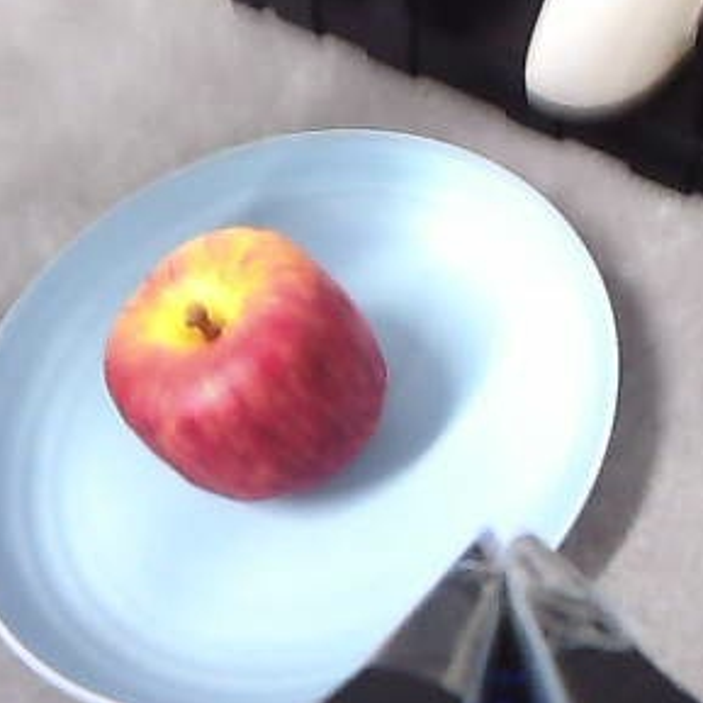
Q1. Check whether the width of the apple is under 20 cm.
A1. Yes.

Q2. How far from the apple @ column 246, row 370 is the blue plate @ column 176, row 602? Tell me briefly.
A2. 8.0 cm or so.

